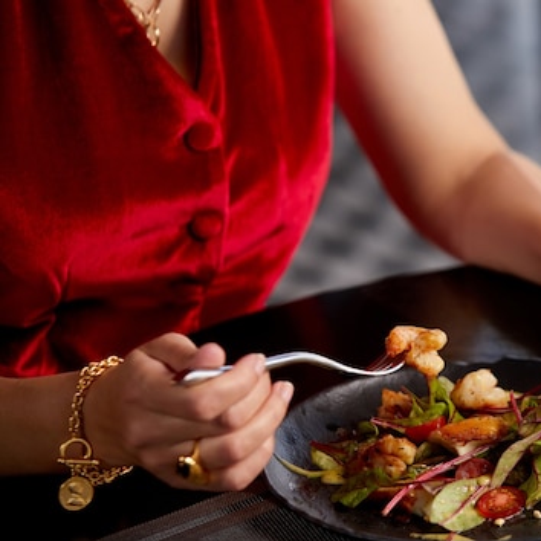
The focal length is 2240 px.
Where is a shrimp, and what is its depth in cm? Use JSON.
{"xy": [417, 347], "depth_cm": 136.2}
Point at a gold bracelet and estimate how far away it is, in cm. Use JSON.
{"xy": [86, 460], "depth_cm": 130.2}
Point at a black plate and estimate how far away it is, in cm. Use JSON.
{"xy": [523, 531], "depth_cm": 123.3}
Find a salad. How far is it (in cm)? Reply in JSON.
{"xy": [479, 453], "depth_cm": 128.6}
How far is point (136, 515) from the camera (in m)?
1.293
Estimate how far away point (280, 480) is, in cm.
129.3
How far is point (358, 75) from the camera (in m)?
1.755
